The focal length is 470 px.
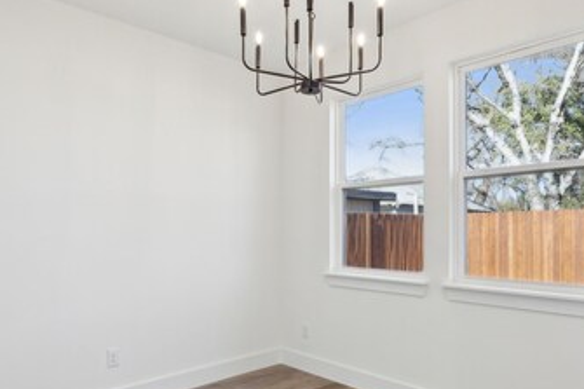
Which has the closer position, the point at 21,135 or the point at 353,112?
the point at 21,135

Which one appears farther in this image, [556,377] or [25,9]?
[25,9]

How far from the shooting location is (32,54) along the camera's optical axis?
10.0 feet

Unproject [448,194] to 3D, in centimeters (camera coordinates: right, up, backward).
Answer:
(105, -2, -313)

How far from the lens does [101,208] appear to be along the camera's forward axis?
3.27 metres

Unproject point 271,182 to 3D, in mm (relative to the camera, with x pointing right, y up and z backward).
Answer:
(-188, 86, -4325)

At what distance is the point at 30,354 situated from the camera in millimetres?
2879

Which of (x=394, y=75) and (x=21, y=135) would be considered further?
(x=394, y=75)

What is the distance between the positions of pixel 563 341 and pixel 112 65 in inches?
132

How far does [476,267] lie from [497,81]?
1.19 m

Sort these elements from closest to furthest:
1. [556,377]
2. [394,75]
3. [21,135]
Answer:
[556,377] → [21,135] → [394,75]

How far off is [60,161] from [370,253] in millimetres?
2307

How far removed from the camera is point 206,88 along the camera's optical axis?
3939 millimetres

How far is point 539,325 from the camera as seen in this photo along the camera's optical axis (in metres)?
2.60

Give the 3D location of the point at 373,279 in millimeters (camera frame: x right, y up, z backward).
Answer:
(623, -664, -3511)

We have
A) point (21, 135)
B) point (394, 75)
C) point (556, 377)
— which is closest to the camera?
point (556, 377)

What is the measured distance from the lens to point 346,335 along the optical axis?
12.1 ft

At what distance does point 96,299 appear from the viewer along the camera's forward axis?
3187mm

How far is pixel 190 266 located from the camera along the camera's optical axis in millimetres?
3710

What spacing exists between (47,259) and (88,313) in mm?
445

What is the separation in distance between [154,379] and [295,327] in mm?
1311

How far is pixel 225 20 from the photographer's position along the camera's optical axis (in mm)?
3445

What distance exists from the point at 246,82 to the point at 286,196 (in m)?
1.04
